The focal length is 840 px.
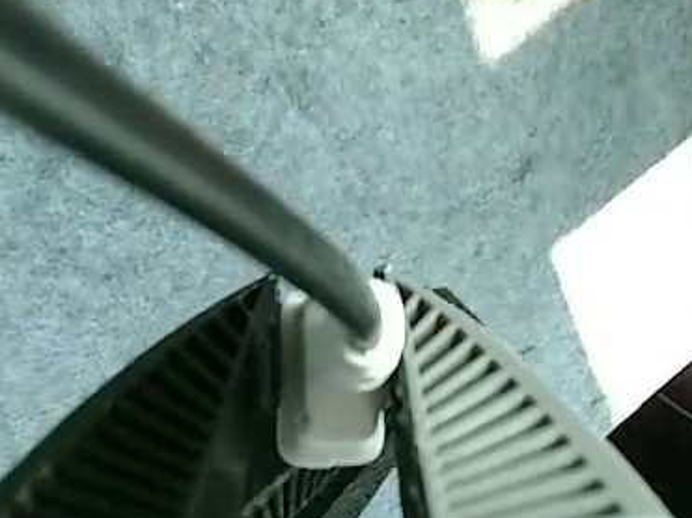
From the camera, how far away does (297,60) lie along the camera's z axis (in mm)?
313

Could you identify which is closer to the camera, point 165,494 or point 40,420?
point 165,494

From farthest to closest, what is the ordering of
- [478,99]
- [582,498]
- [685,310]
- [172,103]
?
[685,310] > [478,99] > [172,103] > [582,498]

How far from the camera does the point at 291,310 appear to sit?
0.125 metres

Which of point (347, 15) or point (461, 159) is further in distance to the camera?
point (461, 159)

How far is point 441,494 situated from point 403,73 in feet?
0.920

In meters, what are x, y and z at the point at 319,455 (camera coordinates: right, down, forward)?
(-0.004, 0.028, 0.125)

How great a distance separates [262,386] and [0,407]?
231mm

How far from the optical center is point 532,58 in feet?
1.293

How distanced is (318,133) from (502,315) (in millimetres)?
208

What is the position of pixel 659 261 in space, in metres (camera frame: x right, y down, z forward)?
(0.213, 0.002, 0.577)

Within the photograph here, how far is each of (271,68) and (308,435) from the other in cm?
20.9

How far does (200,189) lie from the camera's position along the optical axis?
7.0 centimetres

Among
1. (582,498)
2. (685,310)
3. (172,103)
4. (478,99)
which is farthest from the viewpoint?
(685,310)

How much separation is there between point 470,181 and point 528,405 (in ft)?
1.056

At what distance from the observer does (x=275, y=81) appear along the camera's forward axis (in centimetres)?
31.2

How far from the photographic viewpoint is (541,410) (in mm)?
99

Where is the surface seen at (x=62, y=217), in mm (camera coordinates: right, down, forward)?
(-97, -14, 289)

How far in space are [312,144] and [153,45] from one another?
0.086 metres

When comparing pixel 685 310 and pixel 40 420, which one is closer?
pixel 40 420

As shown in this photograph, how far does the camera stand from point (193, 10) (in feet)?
0.906

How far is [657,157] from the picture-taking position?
50.3 cm

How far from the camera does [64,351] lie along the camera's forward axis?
32.1 cm
